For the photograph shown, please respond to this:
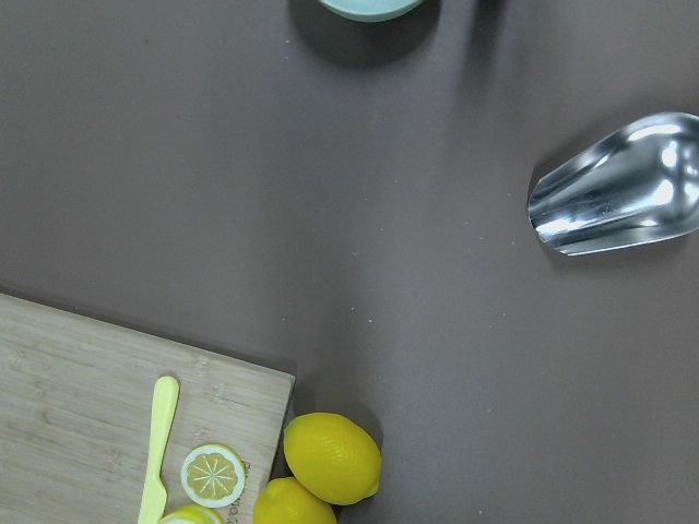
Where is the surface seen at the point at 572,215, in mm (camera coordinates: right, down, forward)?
(186, -38, 423)

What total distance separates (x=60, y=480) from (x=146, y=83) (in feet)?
1.245

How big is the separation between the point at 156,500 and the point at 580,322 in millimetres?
411

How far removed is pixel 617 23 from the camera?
427mm

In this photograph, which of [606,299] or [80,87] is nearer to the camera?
[606,299]

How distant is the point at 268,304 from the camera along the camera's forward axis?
18.21 inches

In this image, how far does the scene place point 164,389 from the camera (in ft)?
1.484

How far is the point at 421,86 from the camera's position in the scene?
0.443 m

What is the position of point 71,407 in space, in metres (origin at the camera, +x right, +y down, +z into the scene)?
(-0.259, 0.137, 0.468)

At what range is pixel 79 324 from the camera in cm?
46.5

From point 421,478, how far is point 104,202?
38.8cm

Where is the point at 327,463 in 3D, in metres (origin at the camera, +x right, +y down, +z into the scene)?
(-0.019, 0.163, 0.405)

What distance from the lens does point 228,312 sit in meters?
0.466

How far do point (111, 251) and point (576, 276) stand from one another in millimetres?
422

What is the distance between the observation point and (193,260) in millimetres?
467

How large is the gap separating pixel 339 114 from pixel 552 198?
0.198 m

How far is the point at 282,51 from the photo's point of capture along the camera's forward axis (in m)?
0.453

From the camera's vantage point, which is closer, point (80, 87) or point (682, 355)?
point (682, 355)

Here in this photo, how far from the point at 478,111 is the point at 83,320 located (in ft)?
1.325

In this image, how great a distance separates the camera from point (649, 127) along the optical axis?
0.397m

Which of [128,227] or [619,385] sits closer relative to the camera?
[619,385]
